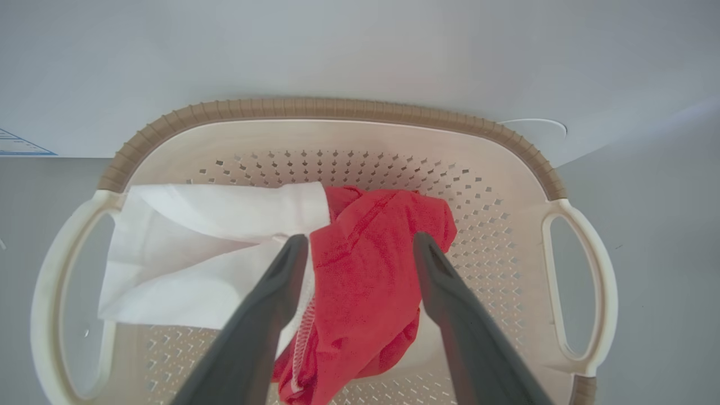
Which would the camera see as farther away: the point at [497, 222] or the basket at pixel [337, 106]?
The point at [497, 222].
